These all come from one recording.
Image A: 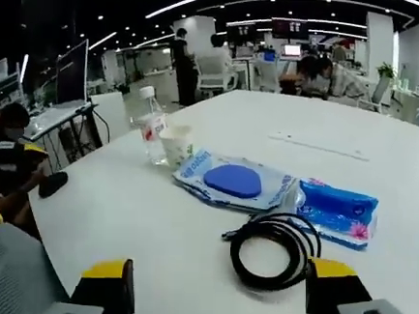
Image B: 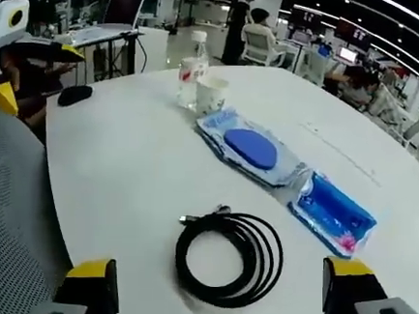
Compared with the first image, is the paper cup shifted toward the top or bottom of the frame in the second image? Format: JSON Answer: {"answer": "top"}
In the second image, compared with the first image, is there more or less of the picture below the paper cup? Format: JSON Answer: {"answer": "more"}
